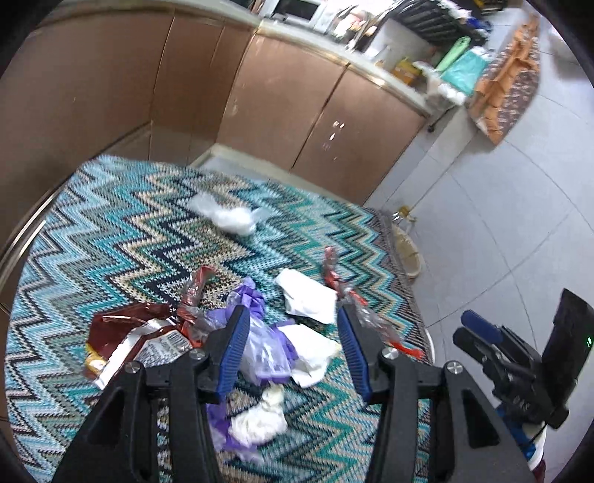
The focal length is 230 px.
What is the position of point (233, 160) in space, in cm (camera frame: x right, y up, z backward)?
(-33.1, 49.4, -115.5)

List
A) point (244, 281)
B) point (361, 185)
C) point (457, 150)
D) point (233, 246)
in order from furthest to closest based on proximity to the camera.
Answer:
point (361, 185), point (457, 150), point (233, 246), point (244, 281)

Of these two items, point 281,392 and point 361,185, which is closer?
point 281,392

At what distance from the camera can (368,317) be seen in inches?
10.01

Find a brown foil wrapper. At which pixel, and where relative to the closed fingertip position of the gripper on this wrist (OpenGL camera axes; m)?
(123,332), offset (-0.138, -0.031, -0.006)

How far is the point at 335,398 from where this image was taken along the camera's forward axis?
20.6 centimetres

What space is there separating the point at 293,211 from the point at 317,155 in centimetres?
84.4

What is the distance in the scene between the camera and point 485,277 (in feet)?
1.665

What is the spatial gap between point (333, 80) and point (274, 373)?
3.494 ft

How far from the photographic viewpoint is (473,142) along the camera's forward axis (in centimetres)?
66.0

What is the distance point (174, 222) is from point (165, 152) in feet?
1.810

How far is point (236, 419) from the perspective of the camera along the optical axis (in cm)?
12.6

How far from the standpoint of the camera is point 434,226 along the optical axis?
813 mm

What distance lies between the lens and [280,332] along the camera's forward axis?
18.7 cm

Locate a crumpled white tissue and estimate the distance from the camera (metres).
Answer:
(260, 420), 0.133 metres

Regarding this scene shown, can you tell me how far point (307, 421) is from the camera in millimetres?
179

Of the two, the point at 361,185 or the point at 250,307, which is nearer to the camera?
the point at 250,307

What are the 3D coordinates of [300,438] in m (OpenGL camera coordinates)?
(0.007, -0.183, -0.165)

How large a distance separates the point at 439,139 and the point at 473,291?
62.6 centimetres
